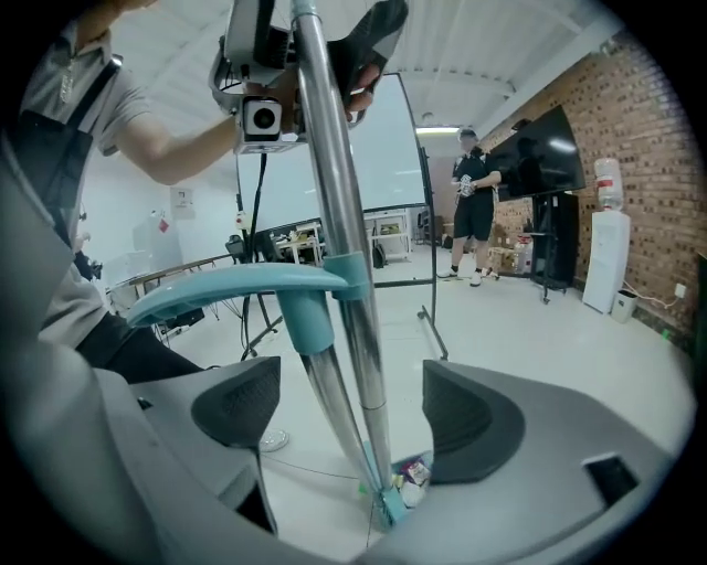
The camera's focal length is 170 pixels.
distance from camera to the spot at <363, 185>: 83 centimeters
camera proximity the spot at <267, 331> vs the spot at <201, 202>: The spot at <267, 331>
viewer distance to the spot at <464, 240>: 175 centimeters
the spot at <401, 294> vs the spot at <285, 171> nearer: The spot at <285, 171>
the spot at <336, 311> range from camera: 161 centimeters
